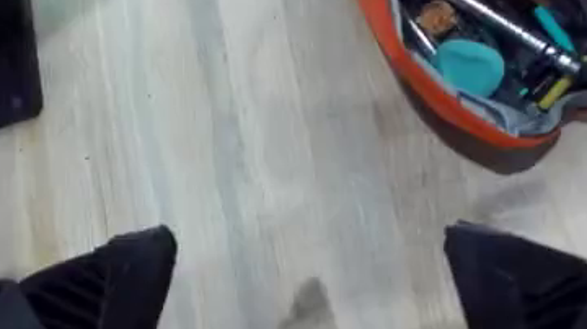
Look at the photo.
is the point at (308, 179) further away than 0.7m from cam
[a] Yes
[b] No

b

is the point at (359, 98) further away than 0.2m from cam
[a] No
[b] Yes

b

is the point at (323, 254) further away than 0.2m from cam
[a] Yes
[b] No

a

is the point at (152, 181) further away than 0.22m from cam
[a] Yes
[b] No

a

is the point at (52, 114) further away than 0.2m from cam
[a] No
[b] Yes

b

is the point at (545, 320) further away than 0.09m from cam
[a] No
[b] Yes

b

